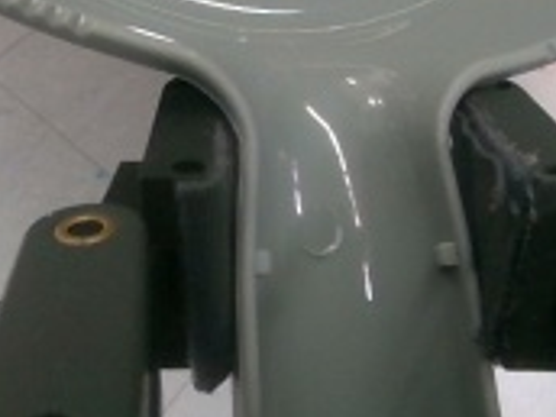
Prompt: Please tell me the depth of pixel [395, 198] as seen from the camera. Measure in m.
Response: The depth of pixel [395, 198] is 0.093 metres.

Prompt: Tell me the distance from the viewpoint to pixel [318, 344]. Measure in m.
Response: In this image, the depth of pixel [318, 344] is roughly 0.085 metres.

Prompt: What is the Euclidean distance between pixel [308, 344] and pixel [395, 198] in m?
Response: Pixel [308, 344] and pixel [395, 198] sit about 0.023 metres from each other.

Prompt: Less than 0.2 metres between the lens and pixel [402, 247]?
Response: Yes.

Prompt: Pixel [318, 344] to pixel [402, 247], how far in m?
Response: The distance of pixel [318, 344] from pixel [402, 247] is about 0.017 metres.

Prompt: Depth of pixel [4, 269] from the viewer in m?
Response: From the viewpoint of this photo, pixel [4, 269] is 0.163 metres away.

